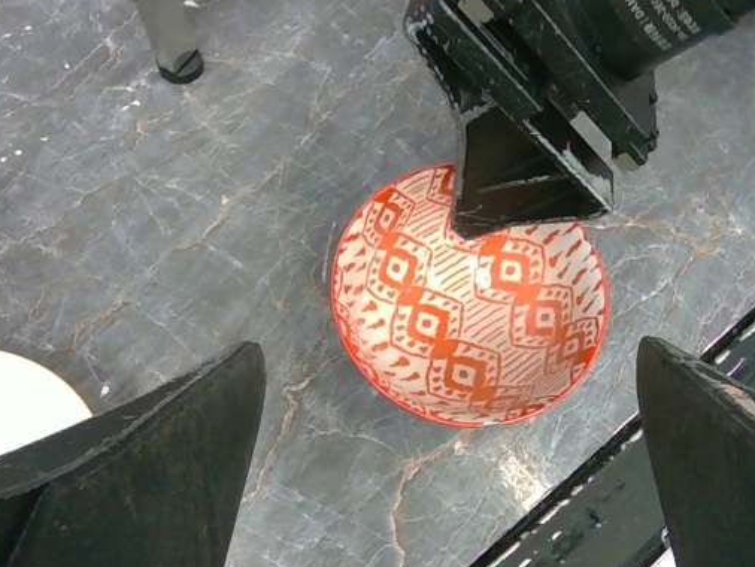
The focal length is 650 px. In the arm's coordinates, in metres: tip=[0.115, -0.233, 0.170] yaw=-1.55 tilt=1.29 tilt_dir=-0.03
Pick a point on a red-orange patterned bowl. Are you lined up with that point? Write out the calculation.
Red-orange patterned bowl: at (470, 315)
Where the gripper would land, going straight down: (391, 453)
Offset right in the picture: about 0.030 m
Offset up in the picture: about 0.056 m
Picture right, in the arm's axes = (cos(yaw), sin(yaw)) = (cos(-1.55), sin(-1.55)) = (0.021, -1.000)
Picture up, in the arm's axes = (-sin(yaw), cos(yaw)) = (1.000, 0.021)
Move = offset right * picture right + offset up * picture up = 0.030 * (0.021, -1.000) + 0.056 * (1.000, 0.021) = (0.057, -0.029) m
Target = tip + move = (0.115, -0.233) + (0.057, -0.029) = (0.172, -0.262) m
Length of the move = sqrt(0.057^2 + (-0.029)^2) = 0.064 m
Lined up (within 0.02 m)? 0.064 >= 0.02, so no
